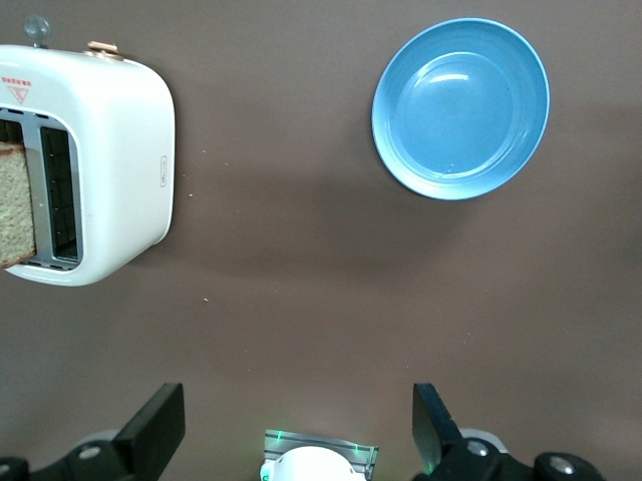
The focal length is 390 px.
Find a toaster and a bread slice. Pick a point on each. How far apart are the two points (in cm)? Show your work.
Toaster: at (90, 114), depth ≈ 33.3 cm
Bread slice: at (16, 212), depth ≈ 35.4 cm
Gap across the image ≈ 11.6 cm
Depth gap = 35.4 - 33.3 = 2.1 cm
Distance = √(gap across the image² + depth gap²) = √(11.6² + 2.1²) = 11.8 cm
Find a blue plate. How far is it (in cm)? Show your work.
Location: (459, 107)
Edge pixels: (373, 108), (548, 108)
Size in the image = 548 - 373 = 175 px
True size ≈ 19.5 cm
Depth = focal length × true size / size in the image = 390 × 19.5 / 175 = 43.5 cm
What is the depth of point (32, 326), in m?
0.612
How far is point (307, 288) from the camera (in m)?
0.561
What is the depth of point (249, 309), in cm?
57.9
